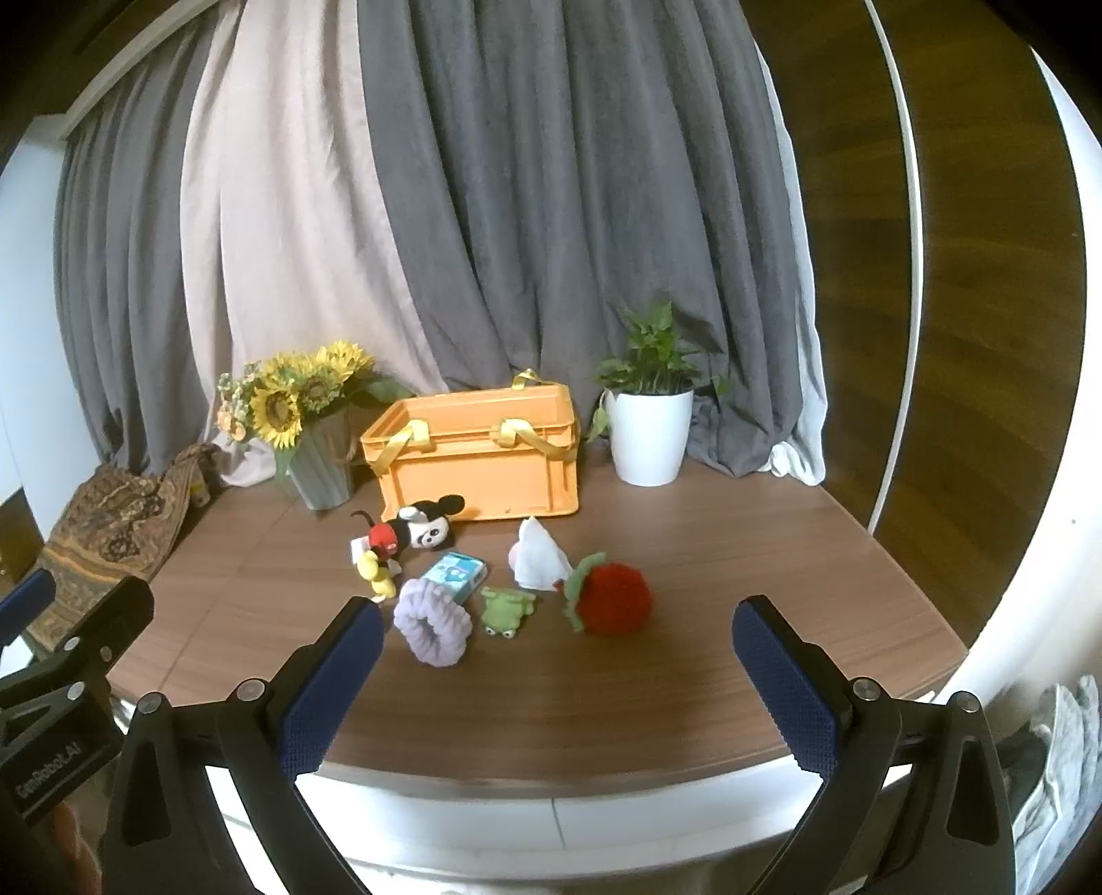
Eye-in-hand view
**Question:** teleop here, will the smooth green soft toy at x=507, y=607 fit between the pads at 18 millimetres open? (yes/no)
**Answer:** no

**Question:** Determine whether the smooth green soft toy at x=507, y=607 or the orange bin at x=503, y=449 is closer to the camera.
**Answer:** The nearer one is the smooth green soft toy.

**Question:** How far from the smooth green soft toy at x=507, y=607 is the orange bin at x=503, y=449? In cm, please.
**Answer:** The distance is about 21 centimetres.

